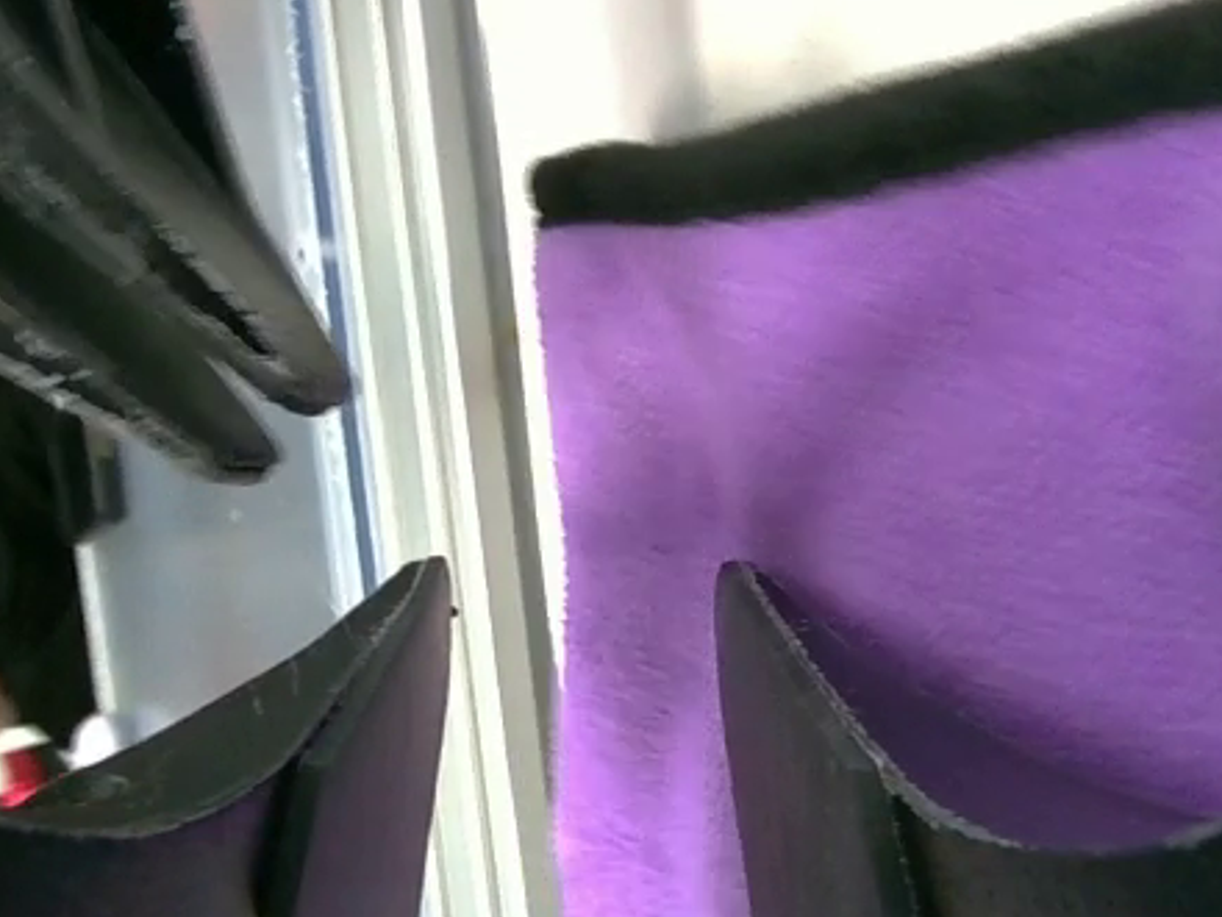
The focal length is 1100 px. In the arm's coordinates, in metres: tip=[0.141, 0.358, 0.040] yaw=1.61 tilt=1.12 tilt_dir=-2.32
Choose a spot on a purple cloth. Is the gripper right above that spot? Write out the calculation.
Purple cloth: at (1042, 418)
Spot straight below the gripper: (669, 569)
Offset right in the picture ~ 0.056 m
Offset up in the picture ~ 0.029 m
Picture right, in the arm's axes = (cos(yaw), sin(yaw)) = (cos(1.61), sin(1.61)) = (-0.039, 0.999)
Picture up, in the arm's axes = (-sin(yaw), cos(yaw)) = (-0.999, -0.039)
Move = offset right * picture right + offset up * picture up = 0.056 * (-0.039, 0.999) + 0.029 * (-0.999, -0.039) = (-0.031, 0.055) m
Target = tip + move = (0.141, 0.358) + (-0.031, 0.055) = (0.110, 0.413) m
Distance to move = sqrt((-0.031)**2 + 0.055**2) = 0.063 m
Lined up (within 0.02 m)? 0.063 >= 0.02, so no
